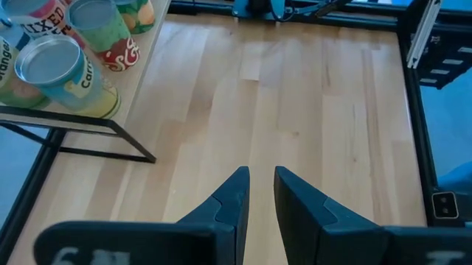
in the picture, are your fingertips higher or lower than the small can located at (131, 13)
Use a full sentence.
In the picture, the fingertips appear lower than the small can located at (131, 13).

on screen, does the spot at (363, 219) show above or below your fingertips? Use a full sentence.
In the image, the spot at (363, 219) is below the fingertips.

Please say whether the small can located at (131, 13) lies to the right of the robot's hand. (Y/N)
N

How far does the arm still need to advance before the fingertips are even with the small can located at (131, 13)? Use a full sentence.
Along the gripper's pointing direction, the small can located at (131, 13) lies ahead of the fingertips by 0.307 meters.

